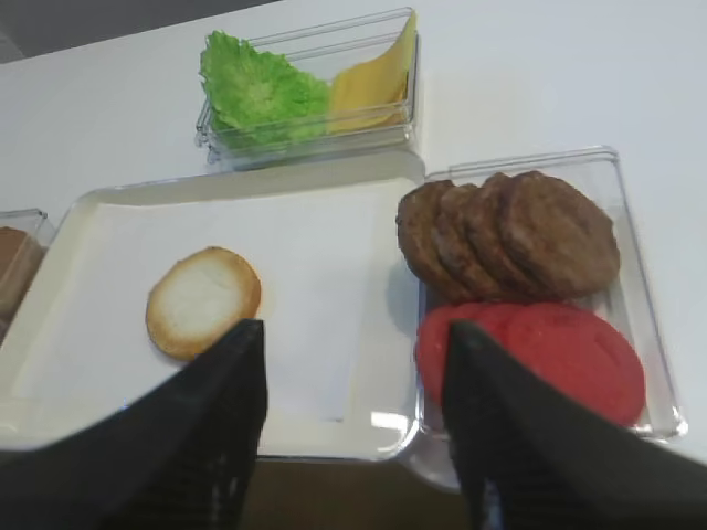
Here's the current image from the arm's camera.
Query: Give me the depth of the surface at <541, 498>. (Unit: cm) Digits only.
Result: 6.4
Query: Give me the depth of the surface at <242, 350>. (Unit: cm) Digits only.
Result: 10.0
Query: Give me the depth of the surface at <155, 267>. (Unit: cm) Digits only.
Result: 49.7
